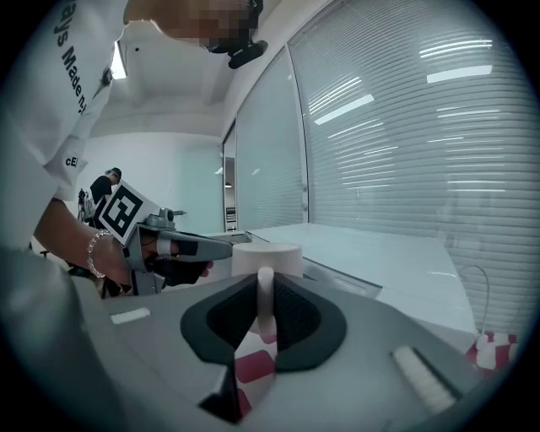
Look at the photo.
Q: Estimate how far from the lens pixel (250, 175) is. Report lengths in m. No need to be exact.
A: Approximately 1.14 m.
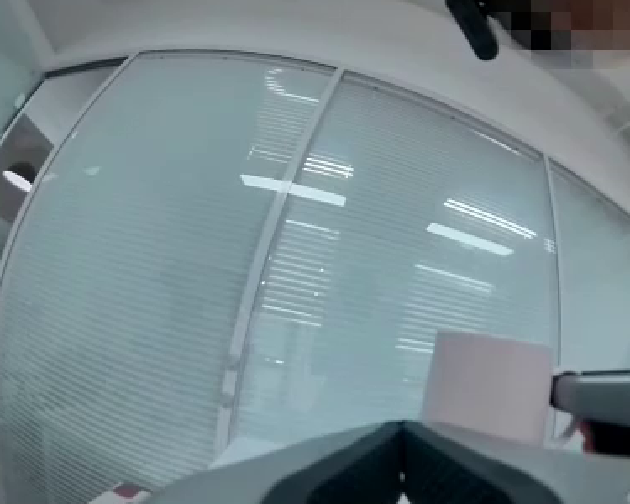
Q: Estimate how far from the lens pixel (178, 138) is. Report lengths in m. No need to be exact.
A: Approximately 0.90 m.
